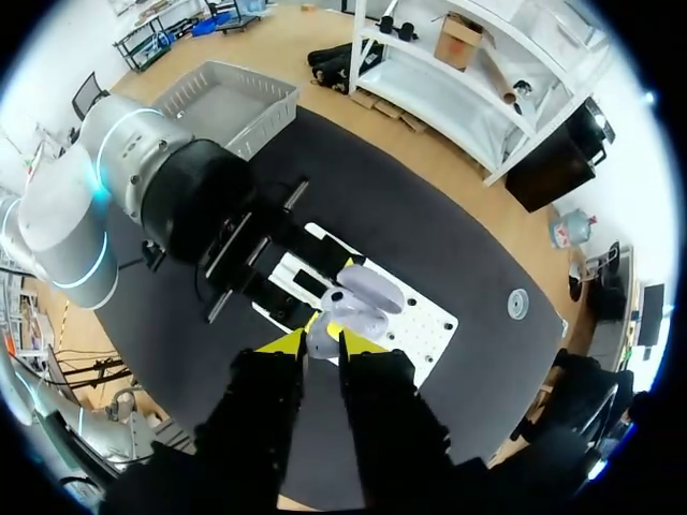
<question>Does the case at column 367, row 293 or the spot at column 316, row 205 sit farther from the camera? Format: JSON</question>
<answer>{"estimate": "spot at column 316, row 205"}</answer>
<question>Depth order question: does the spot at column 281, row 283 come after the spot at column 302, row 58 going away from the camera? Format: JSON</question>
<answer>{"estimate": false}</answer>
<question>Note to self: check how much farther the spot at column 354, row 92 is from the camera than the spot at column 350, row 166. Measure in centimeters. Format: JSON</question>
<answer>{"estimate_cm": 93.4}</answer>
